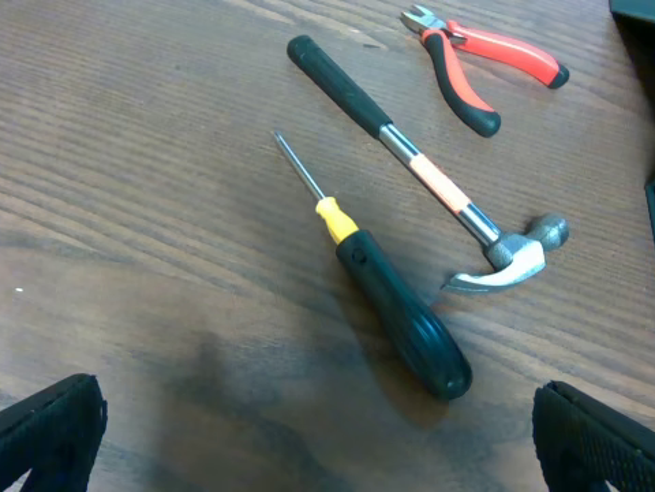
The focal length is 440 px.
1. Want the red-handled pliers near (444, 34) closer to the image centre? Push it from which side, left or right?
right
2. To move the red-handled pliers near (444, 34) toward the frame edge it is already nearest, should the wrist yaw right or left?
left
